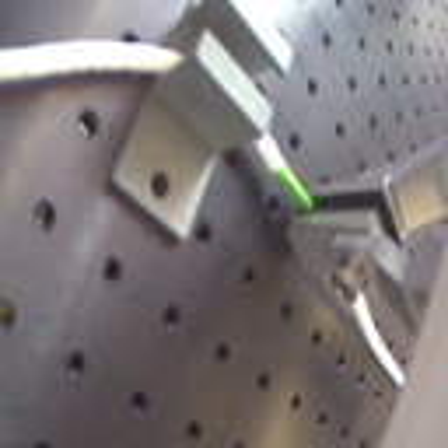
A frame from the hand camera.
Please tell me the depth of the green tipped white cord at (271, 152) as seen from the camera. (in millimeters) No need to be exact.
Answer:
134 mm
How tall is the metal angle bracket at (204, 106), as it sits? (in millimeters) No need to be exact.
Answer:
29 mm
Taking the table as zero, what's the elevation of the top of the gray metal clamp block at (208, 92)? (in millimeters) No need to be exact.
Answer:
29 mm
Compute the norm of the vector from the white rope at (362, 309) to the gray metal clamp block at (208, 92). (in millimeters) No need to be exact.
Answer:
122 mm
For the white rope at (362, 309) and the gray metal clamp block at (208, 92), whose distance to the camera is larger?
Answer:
The white rope
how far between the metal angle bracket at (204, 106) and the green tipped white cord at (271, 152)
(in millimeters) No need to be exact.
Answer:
34 mm
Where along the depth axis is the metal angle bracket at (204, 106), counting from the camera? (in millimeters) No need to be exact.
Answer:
109 mm
